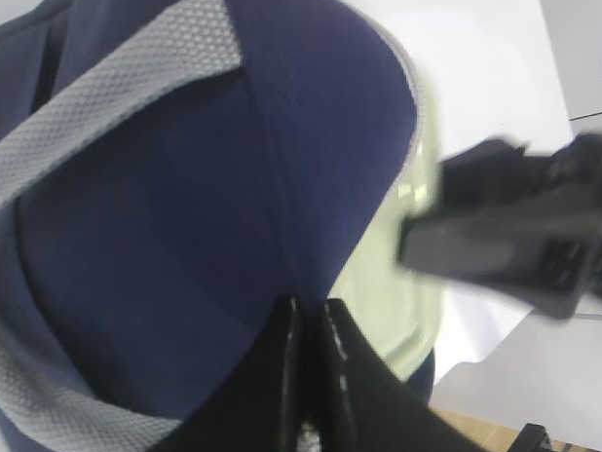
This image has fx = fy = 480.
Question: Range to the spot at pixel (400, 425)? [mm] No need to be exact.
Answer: 68 mm.

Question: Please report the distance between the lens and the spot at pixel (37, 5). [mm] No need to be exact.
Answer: 233 mm.

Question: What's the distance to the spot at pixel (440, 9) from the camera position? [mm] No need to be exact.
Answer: 452 mm.

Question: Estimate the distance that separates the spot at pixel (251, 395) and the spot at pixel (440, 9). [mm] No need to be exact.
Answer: 464 mm.

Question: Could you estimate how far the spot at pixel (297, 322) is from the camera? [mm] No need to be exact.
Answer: 102 mm.

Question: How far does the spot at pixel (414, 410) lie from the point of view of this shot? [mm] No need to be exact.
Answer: 72 mm.

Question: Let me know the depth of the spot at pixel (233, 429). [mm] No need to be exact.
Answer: 67 mm.

